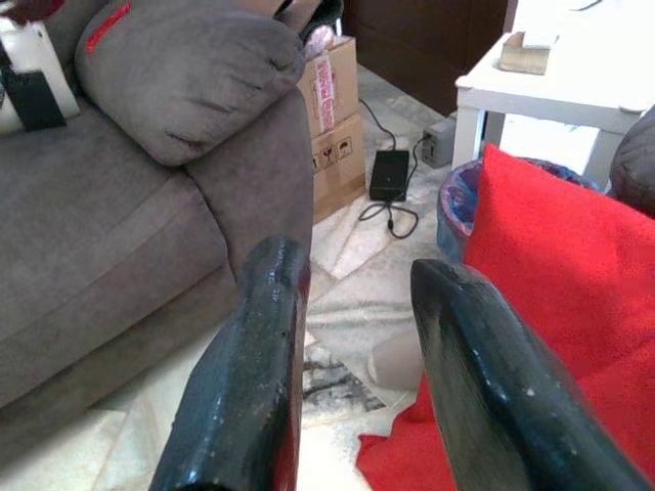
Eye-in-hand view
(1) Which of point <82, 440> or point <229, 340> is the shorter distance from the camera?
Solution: Point <229, 340>
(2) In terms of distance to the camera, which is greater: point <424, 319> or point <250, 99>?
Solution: Point <250, 99>
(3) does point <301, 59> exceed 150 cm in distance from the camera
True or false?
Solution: False
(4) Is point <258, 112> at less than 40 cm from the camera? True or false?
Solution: False
